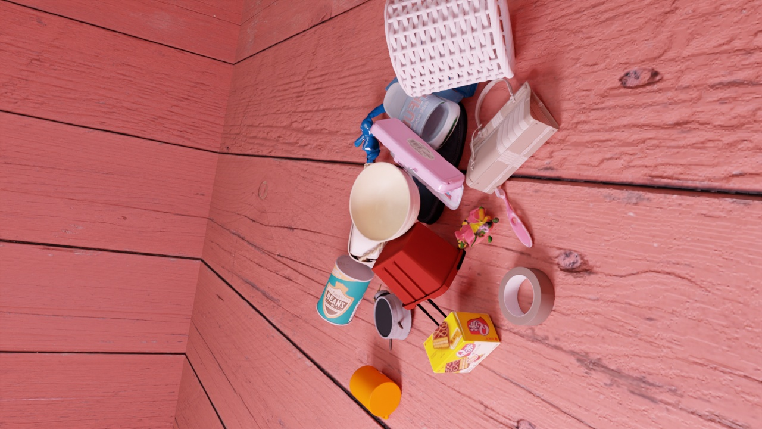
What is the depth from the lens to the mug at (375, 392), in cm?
119.5
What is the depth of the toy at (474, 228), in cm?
100.2
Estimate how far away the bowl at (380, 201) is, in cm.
104.4
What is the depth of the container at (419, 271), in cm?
105.7
